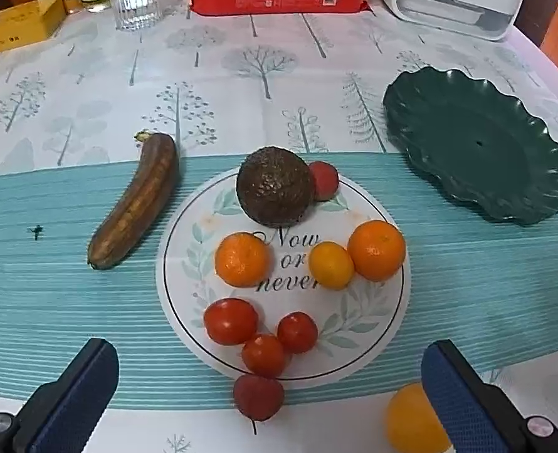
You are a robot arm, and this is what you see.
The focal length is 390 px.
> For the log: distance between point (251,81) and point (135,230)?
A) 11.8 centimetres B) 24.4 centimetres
B) 24.4 centimetres
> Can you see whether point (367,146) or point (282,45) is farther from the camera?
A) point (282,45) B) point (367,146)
A) point (282,45)
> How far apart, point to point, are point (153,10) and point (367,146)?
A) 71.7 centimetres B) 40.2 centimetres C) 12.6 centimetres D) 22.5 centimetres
B) 40.2 centimetres
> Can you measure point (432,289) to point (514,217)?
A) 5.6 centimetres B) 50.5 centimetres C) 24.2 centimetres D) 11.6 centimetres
D) 11.6 centimetres
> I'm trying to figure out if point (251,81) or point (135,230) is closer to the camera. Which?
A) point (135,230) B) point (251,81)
A) point (135,230)
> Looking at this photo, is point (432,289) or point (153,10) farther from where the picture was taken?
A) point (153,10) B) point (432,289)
A) point (153,10)
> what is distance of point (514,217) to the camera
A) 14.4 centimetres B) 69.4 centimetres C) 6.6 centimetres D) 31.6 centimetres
D) 31.6 centimetres
